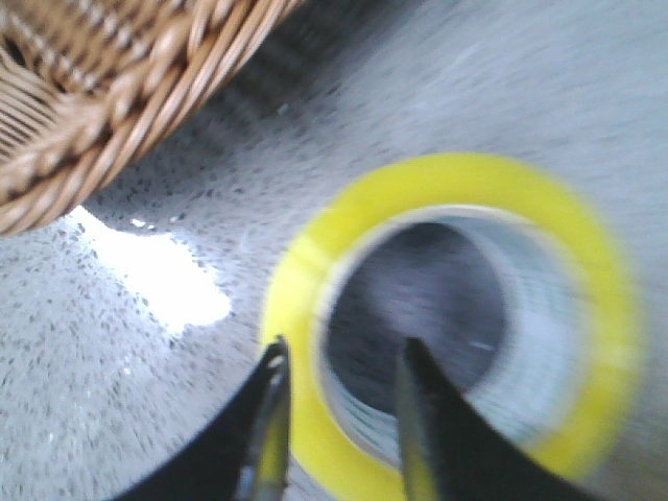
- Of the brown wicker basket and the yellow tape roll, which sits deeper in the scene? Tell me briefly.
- The brown wicker basket lies farther out.
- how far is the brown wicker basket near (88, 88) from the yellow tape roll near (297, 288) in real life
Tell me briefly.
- Best guess: 3.9 in.
